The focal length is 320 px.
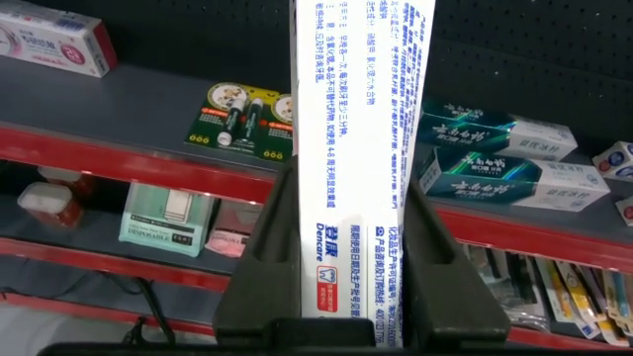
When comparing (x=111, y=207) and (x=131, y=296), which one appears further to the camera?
(x=131, y=296)

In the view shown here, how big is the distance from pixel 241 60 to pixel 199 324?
84.9cm

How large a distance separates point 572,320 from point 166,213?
937mm

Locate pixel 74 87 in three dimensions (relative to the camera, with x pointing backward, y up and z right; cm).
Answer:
(-41.3, 11.7, -29.5)

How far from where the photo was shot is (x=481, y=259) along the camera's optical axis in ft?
2.46

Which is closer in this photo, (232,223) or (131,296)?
(232,223)

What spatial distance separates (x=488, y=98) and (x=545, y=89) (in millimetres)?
98

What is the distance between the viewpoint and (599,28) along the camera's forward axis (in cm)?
49.5

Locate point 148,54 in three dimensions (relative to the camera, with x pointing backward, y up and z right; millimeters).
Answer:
(-472, 181, -232)

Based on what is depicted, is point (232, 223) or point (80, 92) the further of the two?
point (232, 223)

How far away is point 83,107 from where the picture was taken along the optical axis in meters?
0.39

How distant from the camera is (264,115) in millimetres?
424

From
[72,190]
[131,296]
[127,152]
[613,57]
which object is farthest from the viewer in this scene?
[131,296]

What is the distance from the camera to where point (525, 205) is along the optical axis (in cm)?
40.0

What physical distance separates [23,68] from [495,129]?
0.61 metres

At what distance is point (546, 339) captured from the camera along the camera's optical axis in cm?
72.6

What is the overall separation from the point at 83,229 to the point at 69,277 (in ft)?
1.40

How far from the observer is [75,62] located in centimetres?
41.6

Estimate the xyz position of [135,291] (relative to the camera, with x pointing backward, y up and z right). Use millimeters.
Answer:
(-1018, -345, -540)

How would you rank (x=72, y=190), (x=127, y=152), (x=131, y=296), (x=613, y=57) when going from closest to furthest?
(x=127, y=152) < (x=613, y=57) < (x=72, y=190) < (x=131, y=296)

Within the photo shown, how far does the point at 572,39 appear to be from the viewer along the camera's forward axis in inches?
20.11

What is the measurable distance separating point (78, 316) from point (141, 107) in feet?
3.23

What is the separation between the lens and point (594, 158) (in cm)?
47.9
